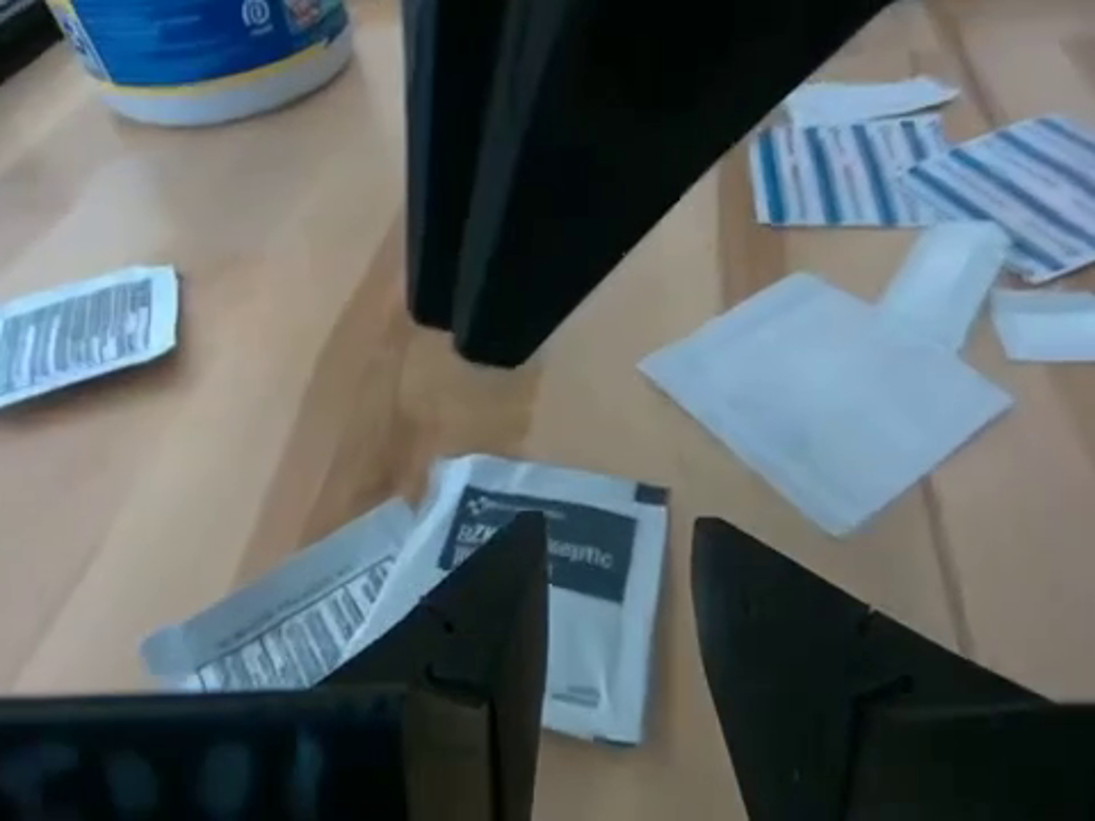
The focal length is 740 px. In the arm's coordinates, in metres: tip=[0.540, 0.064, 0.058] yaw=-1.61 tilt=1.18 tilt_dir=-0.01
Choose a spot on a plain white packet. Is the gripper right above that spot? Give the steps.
Plain white packet: pixel (1061, 327)
Spot straight below the gripper: (629, 654)
Offset right in the picture: about 0.112 m
Offset up in the picture: about 0.079 m
Picture right, in the arm's axes = (cos(yaw), sin(yaw)) = (cos(-1.61), sin(-1.61)) = (-0.039, -0.999)
Picture up, in the arm's axes = (-sin(yaw), cos(yaw)) = (0.999, -0.039)
Move = offset right * picture right + offset up * picture up = 0.112 * (-0.039, -0.999) + 0.079 * (0.999, -0.039) = (0.075, -0.115) m
New position = tip + move = (0.540, 0.064) + (0.075, -0.115) = (0.615, -0.051) m
Length of the move = sqrt(0.075^2 + (-0.115)^2) = 0.137 m
Lined up (within 0.02 m)? 0.137 >= 0.02, so no
